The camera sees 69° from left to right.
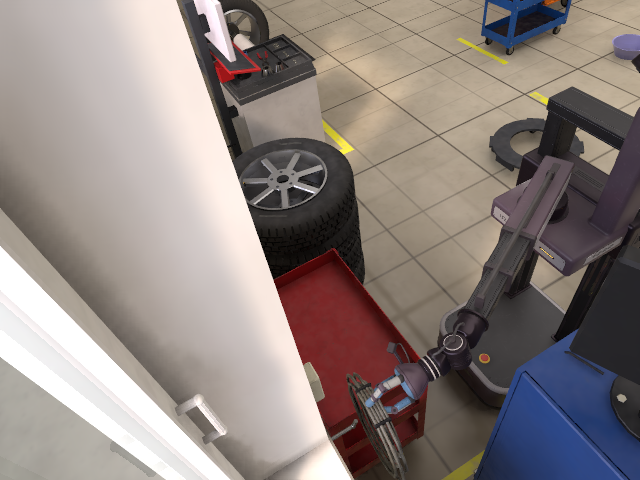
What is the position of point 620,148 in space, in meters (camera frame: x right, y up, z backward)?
(0.912, 0.278, -1.424)

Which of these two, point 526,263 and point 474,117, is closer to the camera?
point 526,263

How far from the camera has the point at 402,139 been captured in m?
3.68

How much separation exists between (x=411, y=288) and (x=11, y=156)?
2522 millimetres

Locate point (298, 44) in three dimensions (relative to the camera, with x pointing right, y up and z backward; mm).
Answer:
(-228, 2069, -4968)

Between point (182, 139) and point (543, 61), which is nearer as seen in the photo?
point (182, 139)

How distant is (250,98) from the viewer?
3.08 meters

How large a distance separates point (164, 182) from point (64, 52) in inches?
5.63

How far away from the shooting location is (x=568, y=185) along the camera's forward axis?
1624mm

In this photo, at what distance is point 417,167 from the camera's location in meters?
3.44

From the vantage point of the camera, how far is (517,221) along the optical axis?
1354 mm

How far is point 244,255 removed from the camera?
1.894 feet

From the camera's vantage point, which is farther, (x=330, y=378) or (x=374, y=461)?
(x=374, y=461)

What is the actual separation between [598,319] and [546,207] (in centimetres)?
63.9

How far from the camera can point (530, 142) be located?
11.331 ft

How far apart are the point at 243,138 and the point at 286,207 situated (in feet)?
5.48

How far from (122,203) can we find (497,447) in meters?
1.22

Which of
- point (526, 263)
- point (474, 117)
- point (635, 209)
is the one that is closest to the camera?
point (635, 209)

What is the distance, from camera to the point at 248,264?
1.939 feet

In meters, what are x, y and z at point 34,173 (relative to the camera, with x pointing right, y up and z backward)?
(-0.239, 0.056, -0.393)

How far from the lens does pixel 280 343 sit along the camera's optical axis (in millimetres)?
741

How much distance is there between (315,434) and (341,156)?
4.790 feet

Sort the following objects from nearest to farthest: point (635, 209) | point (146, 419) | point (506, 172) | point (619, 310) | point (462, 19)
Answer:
1. point (146, 419)
2. point (619, 310)
3. point (635, 209)
4. point (506, 172)
5. point (462, 19)
